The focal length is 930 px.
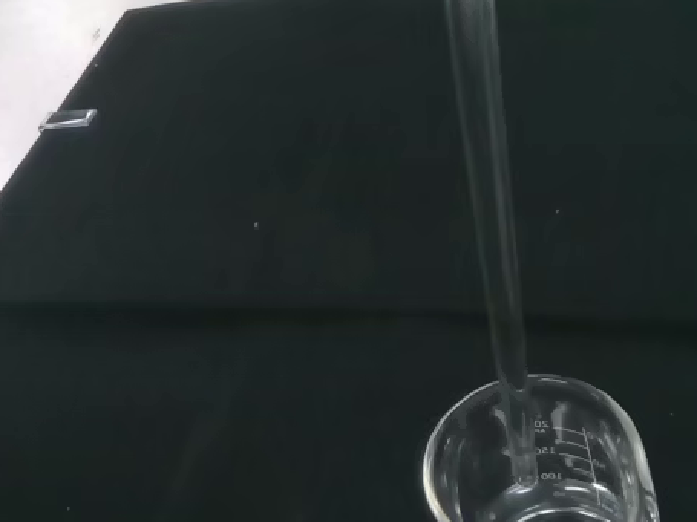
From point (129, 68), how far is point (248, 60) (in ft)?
0.357

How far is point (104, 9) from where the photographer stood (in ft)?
8.562

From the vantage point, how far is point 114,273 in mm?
570

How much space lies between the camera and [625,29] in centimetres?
59.9

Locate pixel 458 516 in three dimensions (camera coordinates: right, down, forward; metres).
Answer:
(0.037, 0.085, 0.314)

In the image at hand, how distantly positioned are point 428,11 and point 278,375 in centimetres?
32.6

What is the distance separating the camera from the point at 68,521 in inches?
17.68

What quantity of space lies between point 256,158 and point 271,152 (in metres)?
0.011

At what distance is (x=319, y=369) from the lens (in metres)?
0.473

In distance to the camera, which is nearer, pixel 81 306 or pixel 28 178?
pixel 81 306

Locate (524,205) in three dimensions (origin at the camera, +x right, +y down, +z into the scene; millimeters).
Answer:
(96, -30, 515)

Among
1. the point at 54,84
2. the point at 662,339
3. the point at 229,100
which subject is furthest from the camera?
the point at 54,84

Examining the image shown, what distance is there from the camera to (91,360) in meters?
0.522

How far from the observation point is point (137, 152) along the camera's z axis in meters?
0.657

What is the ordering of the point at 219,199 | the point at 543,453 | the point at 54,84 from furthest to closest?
the point at 54,84
the point at 219,199
the point at 543,453

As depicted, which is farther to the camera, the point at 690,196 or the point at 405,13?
the point at 405,13

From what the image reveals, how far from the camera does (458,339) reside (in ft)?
1.520

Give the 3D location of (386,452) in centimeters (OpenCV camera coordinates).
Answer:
(1.7, 8.8, 42.8)

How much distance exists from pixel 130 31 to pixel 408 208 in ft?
1.214

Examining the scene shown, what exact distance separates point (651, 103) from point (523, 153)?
77 millimetres

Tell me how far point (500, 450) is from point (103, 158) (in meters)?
0.422

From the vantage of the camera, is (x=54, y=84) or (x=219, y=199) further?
(x=54, y=84)

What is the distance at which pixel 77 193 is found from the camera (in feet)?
2.104
